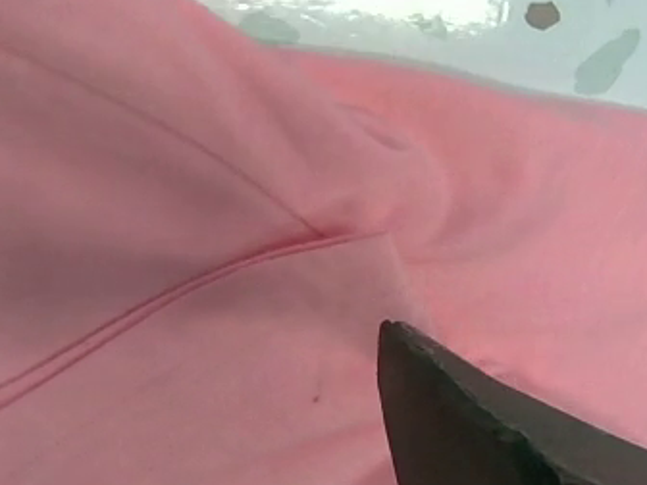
Of the pink t-shirt seen at (74,187) and the spot at (622,358), the shallower in depth is the pink t-shirt seen at (74,187).
The camera depth at the spot at (12,222) is 18.1 centimeters.
The z-distance from the camera to the spot at (97,108) is 17.3 centimeters.
Along the camera's viewing axis, the spot at (339,64) is 19.8 centimeters out.
The camera depth at the spot at (347,206) is 20.0 centimeters.
From where the picture was taken, the spot at (99,156) is about 17.9 centimeters away.
The image puts the spot at (257,197) at a depth of 19.3 centimeters.
